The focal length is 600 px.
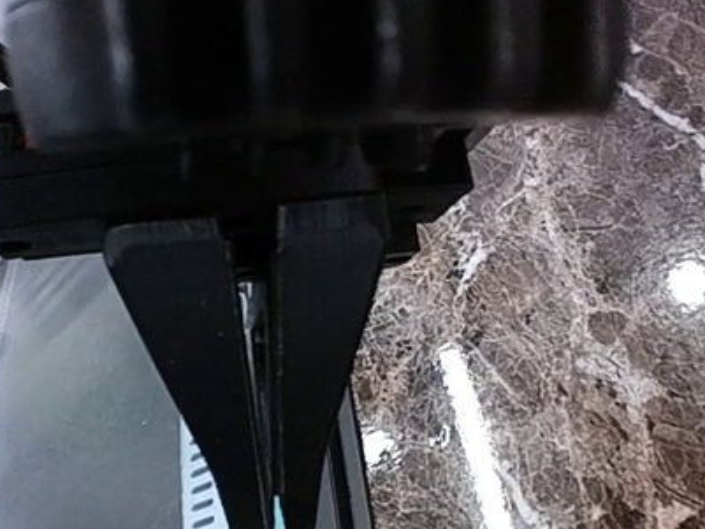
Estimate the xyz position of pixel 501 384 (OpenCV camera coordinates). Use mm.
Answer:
(67, 52, 258)

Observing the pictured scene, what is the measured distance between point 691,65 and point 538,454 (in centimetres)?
20.6

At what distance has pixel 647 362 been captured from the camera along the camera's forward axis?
0.732ft

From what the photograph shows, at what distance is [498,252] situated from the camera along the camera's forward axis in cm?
29.3

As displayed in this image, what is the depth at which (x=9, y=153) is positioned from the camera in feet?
0.287

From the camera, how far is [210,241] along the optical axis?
9.2cm

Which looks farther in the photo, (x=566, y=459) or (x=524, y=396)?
(x=524, y=396)

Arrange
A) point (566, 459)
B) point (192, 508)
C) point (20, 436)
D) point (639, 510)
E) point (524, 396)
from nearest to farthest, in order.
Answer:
point (639, 510), point (566, 459), point (524, 396), point (192, 508), point (20, 436)

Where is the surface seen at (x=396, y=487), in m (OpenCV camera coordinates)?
(0.022, 0.101, 0.263)

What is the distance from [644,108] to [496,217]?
96 millimetres

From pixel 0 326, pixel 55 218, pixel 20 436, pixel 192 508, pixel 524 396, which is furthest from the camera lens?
pixel 0 326

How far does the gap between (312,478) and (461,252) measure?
0.217 meters

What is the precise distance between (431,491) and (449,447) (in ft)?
0.069

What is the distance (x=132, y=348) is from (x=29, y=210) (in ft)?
1.246

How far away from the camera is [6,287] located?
2.280ft

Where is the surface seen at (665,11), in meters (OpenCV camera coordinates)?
(0.180, -0.140, 0.291)

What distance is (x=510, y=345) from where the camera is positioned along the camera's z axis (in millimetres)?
264

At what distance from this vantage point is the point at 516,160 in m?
0.311

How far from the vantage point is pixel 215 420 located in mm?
97

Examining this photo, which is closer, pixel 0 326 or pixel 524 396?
pixel 524 396

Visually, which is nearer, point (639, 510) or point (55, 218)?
point (55, 218)

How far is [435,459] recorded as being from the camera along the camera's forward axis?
259 millimetres

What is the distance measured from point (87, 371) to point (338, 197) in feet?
1.439
